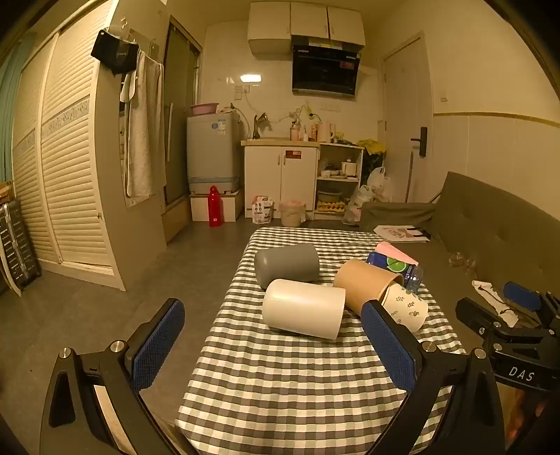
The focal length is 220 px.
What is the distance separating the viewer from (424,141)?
4.248 ft

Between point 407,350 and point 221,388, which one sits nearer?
point 407,350

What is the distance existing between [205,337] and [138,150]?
1.111 meters

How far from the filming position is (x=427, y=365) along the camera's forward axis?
0.167ft

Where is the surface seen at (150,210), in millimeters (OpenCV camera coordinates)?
(-863, -202, 1348)

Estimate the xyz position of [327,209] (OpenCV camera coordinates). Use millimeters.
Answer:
(573, -317, 2194)

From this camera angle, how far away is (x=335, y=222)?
7.098 ft

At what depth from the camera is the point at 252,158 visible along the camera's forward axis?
78.61 inches

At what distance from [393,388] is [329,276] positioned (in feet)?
0.833

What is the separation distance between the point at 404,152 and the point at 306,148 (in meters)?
0.974

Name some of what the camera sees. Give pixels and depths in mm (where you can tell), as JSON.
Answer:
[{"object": "cream cup", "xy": [303, 309], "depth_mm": 252}, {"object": "brown cup", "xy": [364, 282], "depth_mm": 279}, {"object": "checkered table", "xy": [280, 378], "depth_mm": 212}, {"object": "blue water bottle", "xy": [396, 268]}, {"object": "white leaf-print paper cup", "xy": [406, 310], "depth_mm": 241}, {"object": "grey cup", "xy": [287, 263], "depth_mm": 353}]

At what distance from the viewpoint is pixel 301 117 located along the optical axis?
84.92 inches

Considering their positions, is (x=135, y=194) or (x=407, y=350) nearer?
(x=407, y=350)

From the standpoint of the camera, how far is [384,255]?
34.8cm

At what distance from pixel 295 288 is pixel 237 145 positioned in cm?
201.2

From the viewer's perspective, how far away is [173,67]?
51.20 inches

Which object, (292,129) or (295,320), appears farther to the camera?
(292,129)

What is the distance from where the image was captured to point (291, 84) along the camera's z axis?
1.994m
